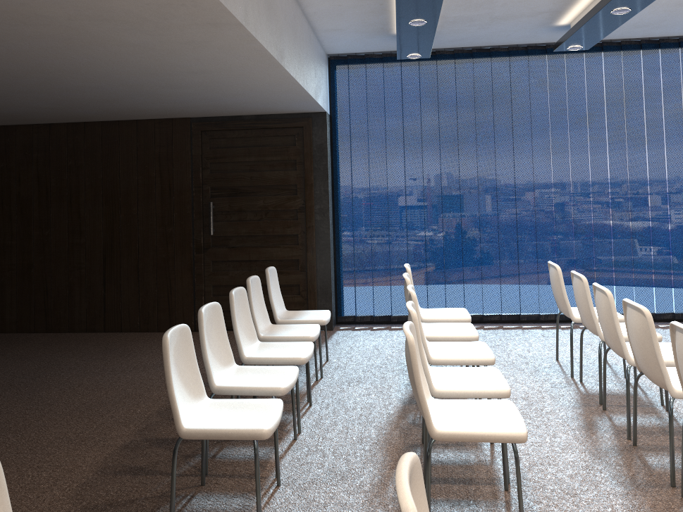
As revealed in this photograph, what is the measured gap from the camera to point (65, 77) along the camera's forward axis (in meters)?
4.38

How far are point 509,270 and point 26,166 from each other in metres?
5.76

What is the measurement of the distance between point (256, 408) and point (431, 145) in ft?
14.6

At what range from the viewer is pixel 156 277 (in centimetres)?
721

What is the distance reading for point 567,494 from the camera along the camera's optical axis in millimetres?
3355

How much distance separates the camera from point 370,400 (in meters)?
4.81

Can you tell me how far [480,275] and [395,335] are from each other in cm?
122

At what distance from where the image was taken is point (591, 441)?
13.1 ft

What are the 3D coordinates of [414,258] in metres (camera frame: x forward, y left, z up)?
(7.14, -0.83, -0.02)

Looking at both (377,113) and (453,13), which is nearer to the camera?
(453,13)

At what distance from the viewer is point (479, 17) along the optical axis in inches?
219

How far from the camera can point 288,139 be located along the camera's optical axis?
22.8 ft

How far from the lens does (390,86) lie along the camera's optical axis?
6.95 m

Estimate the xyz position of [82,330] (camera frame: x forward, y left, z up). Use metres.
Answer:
(7.36, 3.01, -0.85)

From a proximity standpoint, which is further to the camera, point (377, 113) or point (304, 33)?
point (377, 113)

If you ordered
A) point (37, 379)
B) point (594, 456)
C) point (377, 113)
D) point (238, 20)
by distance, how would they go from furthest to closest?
point (377, 113) → point (37, 379) → point (594, 456) → point (238, 20)

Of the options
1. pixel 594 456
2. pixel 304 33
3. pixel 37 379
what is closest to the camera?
pixel 594 456

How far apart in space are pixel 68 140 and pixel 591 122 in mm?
6023

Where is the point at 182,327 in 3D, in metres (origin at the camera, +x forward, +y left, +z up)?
(3.30, 0.83, -0.36)

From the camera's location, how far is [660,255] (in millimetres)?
6884

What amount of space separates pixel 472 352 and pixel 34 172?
5.60 metres

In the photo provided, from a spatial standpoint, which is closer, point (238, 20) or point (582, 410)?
point (238, 20)

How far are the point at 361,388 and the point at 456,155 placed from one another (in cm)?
310
